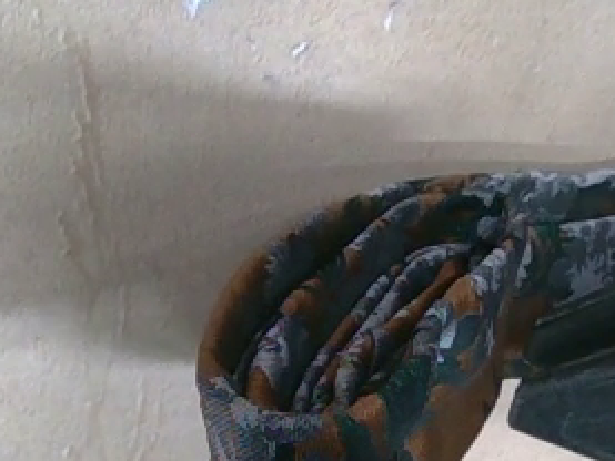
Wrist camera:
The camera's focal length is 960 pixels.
Estimate the true distance between pixel (7, 393) and the fabric located at (369, 302).
Options: 0.075 m | 0.039 m
0.075 m
Estimate the true distance between pixel (67, 457) and pixel (129, 366).
Options: 0.092 m | 0.023 m | 0.045 m
0.023 m
Estimate the true distance between pixel (309, 335) and pixel (29, 27).
Options: 0.047 m | 0.070 m | 0.021 m | 0.031 m
0.070 m
Estimate the true distance between pixel (101, 377) and pixel (538, 43).
Options: 0.117 m | 0.192 m | 0.043 m | 0.071 m
0.117 m
Please tell me the depth of pixel (538, 43) as seen from the camera.
Options: 0.131 m | 0.051 m | 0.082 m | 0.210 m
0.210 m
